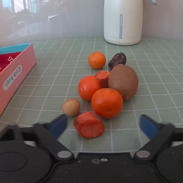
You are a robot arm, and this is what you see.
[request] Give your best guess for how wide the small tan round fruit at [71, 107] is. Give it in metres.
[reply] 0.026 m
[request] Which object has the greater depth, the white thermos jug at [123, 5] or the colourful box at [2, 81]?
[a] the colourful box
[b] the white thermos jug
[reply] b
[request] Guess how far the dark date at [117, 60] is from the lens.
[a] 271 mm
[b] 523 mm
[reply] a
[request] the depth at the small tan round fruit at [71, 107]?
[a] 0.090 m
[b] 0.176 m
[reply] b
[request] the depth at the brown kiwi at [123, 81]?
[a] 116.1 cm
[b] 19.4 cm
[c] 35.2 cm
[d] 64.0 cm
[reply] b
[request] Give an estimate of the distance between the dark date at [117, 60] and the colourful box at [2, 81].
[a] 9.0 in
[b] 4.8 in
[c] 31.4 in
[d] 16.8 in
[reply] a
